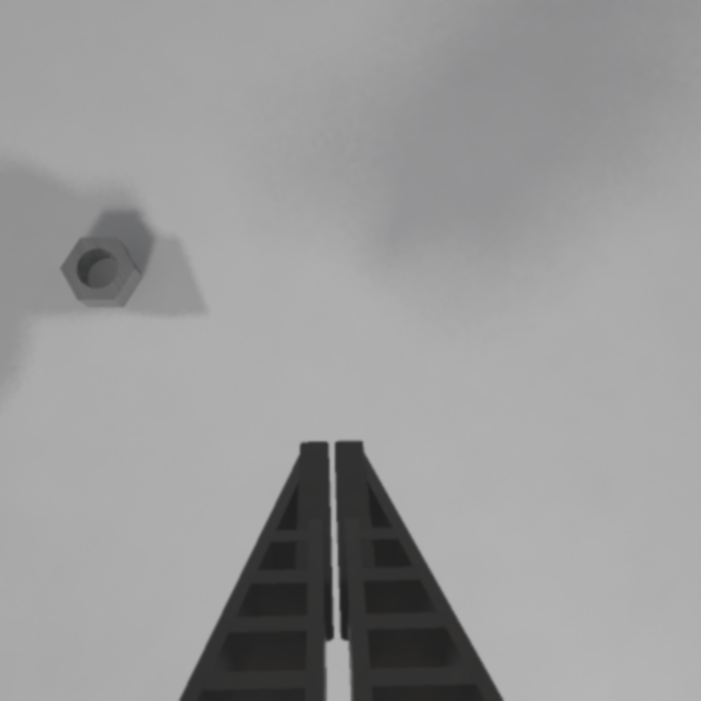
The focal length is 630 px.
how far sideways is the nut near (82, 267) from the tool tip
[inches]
2.9 left
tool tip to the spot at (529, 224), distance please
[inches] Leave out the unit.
4.6
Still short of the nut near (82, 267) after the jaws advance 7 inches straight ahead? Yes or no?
no
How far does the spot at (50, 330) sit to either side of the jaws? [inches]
3.4 left
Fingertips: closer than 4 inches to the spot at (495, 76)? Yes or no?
no
